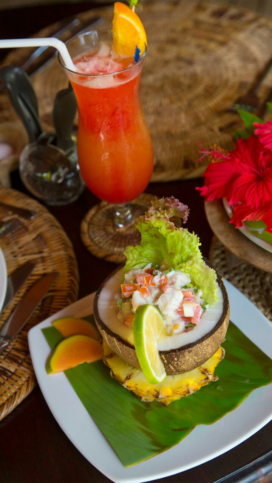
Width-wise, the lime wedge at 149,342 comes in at 0.026m.
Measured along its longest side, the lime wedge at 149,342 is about 0.062m.
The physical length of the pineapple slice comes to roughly 0.090m.
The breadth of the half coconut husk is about 0.105m.
